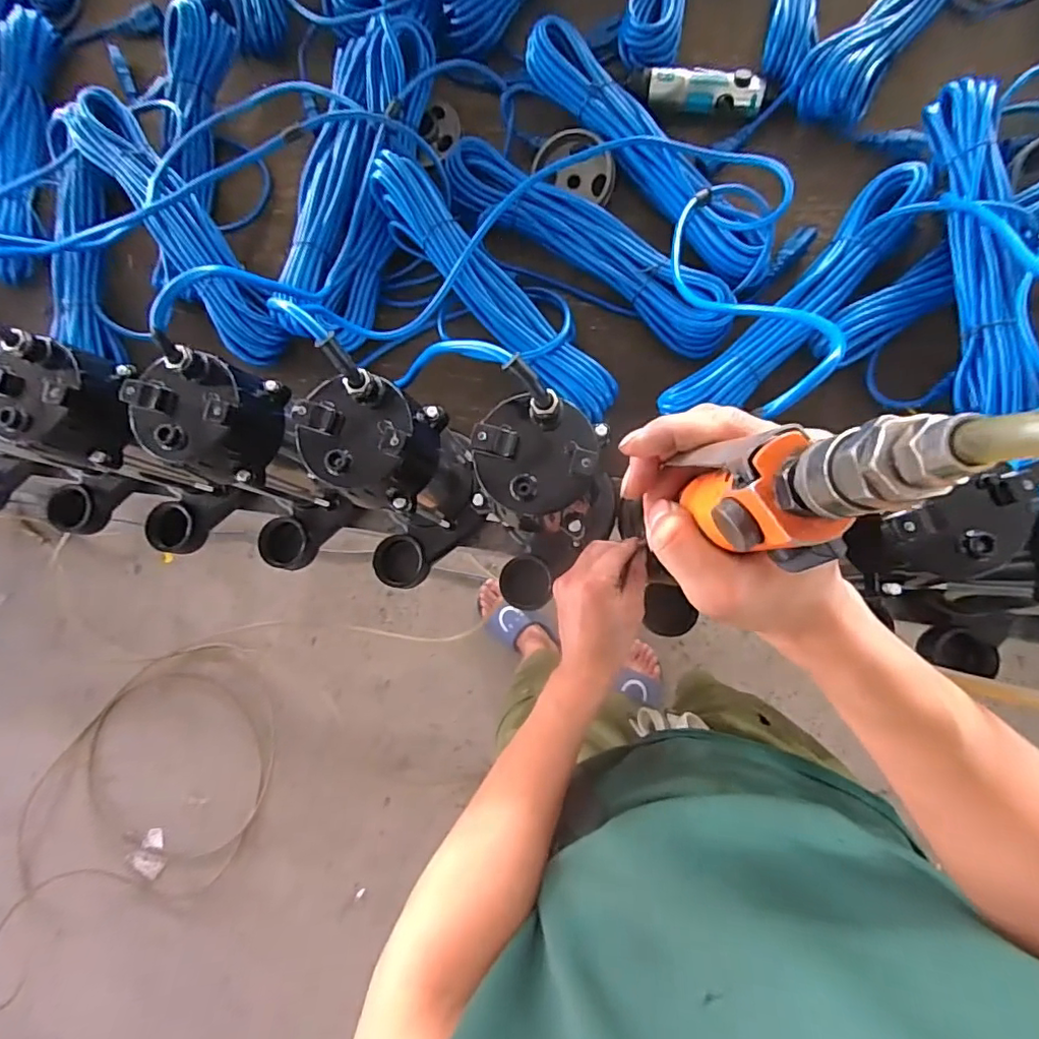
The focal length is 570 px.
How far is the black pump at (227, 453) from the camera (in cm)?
51.3
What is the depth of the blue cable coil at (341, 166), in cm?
61.3
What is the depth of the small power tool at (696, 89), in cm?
62.0
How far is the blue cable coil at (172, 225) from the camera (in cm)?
65.2
